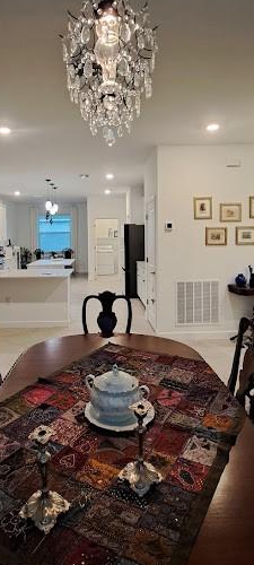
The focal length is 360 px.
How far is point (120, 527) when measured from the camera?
36.7 inches

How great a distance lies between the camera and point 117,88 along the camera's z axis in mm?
1856

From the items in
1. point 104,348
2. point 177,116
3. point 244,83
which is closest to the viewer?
point 104,348

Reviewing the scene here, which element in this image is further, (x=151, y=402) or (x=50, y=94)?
(x=50, y=94)

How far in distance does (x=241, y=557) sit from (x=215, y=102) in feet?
10.5

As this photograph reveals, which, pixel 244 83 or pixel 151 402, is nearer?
pixel 151 402

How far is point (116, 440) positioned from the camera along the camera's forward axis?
129cm

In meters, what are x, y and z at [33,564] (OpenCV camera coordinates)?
(-0.20, 0.60, 0.82)

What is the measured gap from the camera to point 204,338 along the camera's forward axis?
4.94 meters

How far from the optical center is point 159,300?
487 centimetres

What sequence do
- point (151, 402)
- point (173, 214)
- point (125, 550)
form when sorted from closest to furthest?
point (125, 550), point (151, 402), point (173, 214)

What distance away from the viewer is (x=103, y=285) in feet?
31.0

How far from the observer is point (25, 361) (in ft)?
6.75

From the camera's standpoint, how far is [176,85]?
2707mm

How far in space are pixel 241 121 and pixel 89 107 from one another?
2.18m

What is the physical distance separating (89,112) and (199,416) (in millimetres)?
1880

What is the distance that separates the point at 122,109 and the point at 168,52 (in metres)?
0.53

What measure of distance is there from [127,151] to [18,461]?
4414mm

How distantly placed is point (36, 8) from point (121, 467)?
2113 mm

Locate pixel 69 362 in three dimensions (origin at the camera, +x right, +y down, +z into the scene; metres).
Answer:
(-0.33, 0.44, 2.03)

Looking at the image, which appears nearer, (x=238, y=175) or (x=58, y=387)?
(x=58, y=387)

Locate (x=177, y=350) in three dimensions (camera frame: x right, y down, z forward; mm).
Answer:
(307, 408, 2268)

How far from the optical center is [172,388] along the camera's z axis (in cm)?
172
